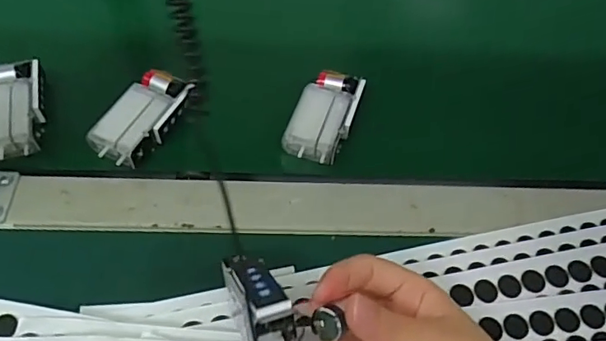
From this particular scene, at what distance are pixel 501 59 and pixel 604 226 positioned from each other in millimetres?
425

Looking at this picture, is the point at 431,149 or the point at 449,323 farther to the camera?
the point at 431,149

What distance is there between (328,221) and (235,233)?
2.54 inches

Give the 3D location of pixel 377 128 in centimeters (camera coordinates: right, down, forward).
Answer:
(12.1, -6.7, 85.1)

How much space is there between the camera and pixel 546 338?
12.44 inches

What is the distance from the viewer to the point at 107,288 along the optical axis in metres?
0.332

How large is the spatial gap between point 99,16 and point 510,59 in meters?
0.574

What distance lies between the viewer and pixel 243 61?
0.881m

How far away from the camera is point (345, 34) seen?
85.8 cm

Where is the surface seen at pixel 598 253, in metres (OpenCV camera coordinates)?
(0.196, 0.055, 0.349)

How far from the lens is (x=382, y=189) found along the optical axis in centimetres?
37.4

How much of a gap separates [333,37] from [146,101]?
0.532 metres

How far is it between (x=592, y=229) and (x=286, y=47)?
0.605m

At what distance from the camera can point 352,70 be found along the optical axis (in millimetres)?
867

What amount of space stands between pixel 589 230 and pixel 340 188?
0.175m

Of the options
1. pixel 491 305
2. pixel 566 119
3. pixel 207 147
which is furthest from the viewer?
pixel 207 147

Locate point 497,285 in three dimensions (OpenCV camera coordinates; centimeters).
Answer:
(12.4, 7.3, 33.3)

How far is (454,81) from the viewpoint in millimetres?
812

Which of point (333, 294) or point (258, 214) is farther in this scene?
point (258, 214)

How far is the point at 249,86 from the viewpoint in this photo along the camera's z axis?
890 millimetres

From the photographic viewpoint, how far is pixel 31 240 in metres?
0.341

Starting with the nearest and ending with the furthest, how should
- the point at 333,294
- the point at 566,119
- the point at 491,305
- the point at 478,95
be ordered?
the point at 333,294
the point at 491,305
the point at 566,119
the point at 478,95

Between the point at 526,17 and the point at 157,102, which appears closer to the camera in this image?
the point at 157,102
